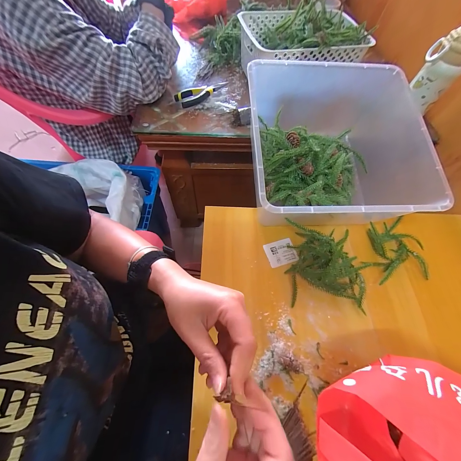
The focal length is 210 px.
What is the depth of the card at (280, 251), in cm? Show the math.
Opposite edges: (268, 259), (296, 251)
Real span parallel to the image plane ≈ 5.7 cm
Span in the image = √((296 - 268)² + (259 - 251)²) = 29 px
Depth = focal length × real span / span in the image = 210 × 5.7 / 29 = 41.3 cm
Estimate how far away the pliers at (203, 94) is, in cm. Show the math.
Opposite edges: (174, 100), (227, 83)
Real span parallel to the image plane ≈ 14.9 cm
Span in the image = √((227 - 174)² + (100 - 83)²) = 56 px
Depth = focal length × real span / span in the image = 210 × 14.9 / 56 = 55.9 cm
